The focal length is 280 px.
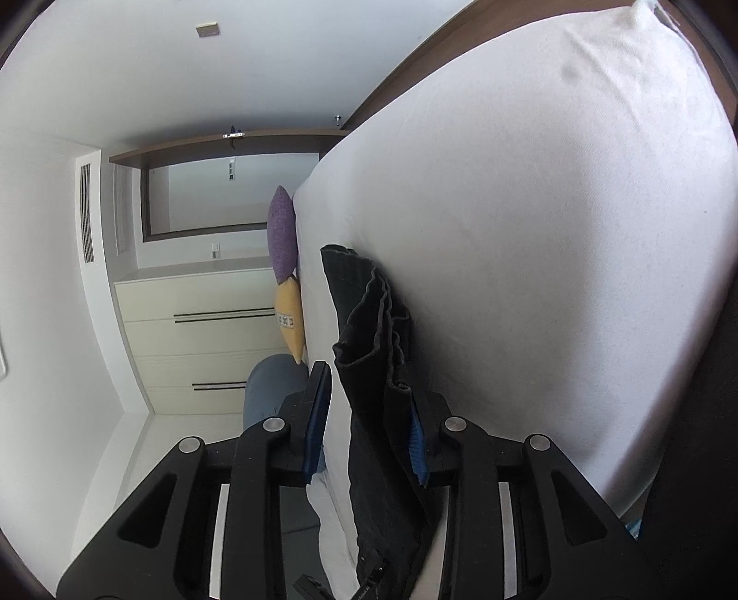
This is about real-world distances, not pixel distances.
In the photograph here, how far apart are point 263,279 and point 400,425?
2.236 m

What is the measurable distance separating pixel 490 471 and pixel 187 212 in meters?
3.156

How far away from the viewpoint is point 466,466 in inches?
2.46

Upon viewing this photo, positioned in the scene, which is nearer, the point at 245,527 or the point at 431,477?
the point at 245,527

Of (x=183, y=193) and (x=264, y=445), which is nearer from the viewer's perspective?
(x=264, y=445)

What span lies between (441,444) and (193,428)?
3.128 m

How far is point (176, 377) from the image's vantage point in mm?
2243

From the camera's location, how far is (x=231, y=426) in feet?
8.009

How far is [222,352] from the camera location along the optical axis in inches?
90.07

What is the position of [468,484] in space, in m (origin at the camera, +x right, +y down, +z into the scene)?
(0.023, 0.042, 0.056)

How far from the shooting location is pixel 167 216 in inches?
89.90

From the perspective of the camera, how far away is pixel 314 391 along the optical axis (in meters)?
0.099

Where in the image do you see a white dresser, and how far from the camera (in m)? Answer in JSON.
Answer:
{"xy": [199, 341], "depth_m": 2.191}

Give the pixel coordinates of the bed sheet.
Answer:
(553, 230)

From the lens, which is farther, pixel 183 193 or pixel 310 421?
pixel 183 193

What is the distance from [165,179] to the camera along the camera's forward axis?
2.127 metres

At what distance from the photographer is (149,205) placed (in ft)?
7.028

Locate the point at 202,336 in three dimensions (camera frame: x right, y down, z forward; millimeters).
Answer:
(-1502, 259, 2183)

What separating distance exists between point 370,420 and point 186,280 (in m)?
2.429
